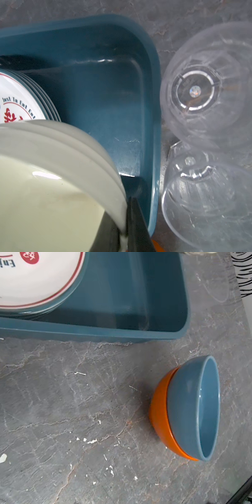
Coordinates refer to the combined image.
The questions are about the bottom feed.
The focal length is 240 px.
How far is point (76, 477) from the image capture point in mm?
255

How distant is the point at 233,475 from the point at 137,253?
39.8cm

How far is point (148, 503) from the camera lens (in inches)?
12.46

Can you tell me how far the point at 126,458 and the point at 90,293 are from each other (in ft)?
0.654

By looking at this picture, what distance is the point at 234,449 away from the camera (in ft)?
1.596

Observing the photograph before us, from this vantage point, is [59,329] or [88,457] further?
[88,457]

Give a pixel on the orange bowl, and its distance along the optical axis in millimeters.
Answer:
[160,410], 295 millimeters

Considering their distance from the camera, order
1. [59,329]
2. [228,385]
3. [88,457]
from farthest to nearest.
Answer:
[228,385] > [88,457] > [59,329]

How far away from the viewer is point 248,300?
2.277 ft

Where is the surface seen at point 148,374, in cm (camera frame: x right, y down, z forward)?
(3.1, -0.5, 36.0)

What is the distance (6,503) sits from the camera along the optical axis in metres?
0.206

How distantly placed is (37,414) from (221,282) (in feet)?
1.711

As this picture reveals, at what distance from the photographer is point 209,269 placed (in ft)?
1.828

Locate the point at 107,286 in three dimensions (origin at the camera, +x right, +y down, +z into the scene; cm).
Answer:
(-2.6, -11.5, 32.8)

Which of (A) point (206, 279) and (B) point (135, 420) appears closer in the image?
(B) point (135, 420)

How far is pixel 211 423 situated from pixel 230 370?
8.92 inches

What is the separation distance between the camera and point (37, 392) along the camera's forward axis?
243mm

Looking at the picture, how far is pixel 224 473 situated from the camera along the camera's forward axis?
0.447 m
